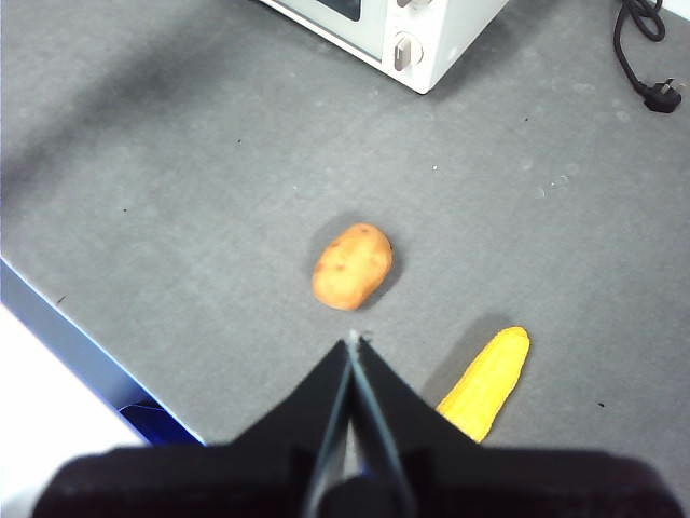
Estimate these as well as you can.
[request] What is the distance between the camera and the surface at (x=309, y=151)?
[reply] 0.556 m
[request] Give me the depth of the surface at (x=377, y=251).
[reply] 0.454 m
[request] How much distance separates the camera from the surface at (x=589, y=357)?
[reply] 0.473 m
